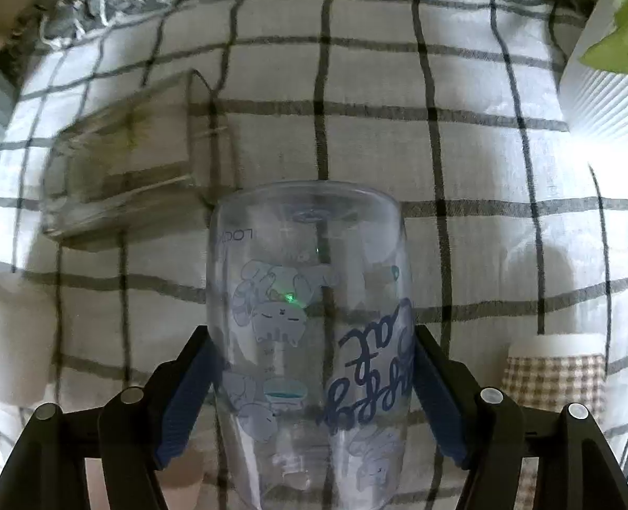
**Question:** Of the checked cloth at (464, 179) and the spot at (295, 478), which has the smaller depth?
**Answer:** Looking at the checked cloth at (464, 179) and the spot at (295, 478), what sits nearer the lens is the spot at (295, 478).

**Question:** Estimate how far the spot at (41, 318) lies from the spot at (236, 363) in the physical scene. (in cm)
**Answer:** Between the spot at (236, 363) and the spot at (41, 318), the distance is 13.9 cm.

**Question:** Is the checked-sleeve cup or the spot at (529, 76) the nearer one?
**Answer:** Between the checked-sleeve cup and the spot at (529, 76), the one that comes first in depth is the checked-sleeve cup.

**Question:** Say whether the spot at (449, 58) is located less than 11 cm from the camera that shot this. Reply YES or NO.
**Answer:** NO.

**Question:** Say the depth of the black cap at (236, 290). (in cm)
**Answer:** This image doesn't seem to have a black cap in it.

